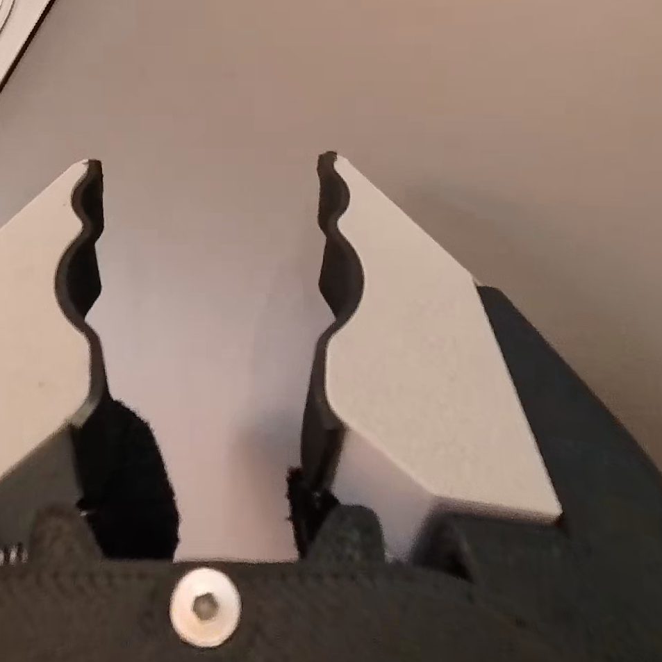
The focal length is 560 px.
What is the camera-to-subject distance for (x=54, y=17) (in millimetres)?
298

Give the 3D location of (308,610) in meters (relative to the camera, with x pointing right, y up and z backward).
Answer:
(-0.003, -0.023, -0.055)

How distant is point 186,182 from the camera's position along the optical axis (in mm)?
207

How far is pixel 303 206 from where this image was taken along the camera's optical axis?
0.588 ft

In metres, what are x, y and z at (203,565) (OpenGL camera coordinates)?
(-0.013, -0.021, -0.056)

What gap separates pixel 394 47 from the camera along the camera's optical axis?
0.577ft

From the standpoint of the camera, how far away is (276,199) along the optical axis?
0.606 feet

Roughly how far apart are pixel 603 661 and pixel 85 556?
48 millimetres

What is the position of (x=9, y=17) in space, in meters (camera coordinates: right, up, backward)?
(-0.225, 0.221, -0.325)

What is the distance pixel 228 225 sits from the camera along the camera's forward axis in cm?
19.2

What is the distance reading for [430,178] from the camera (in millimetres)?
161

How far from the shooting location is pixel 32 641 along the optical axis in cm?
4.9

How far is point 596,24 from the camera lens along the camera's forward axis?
0.489 feet
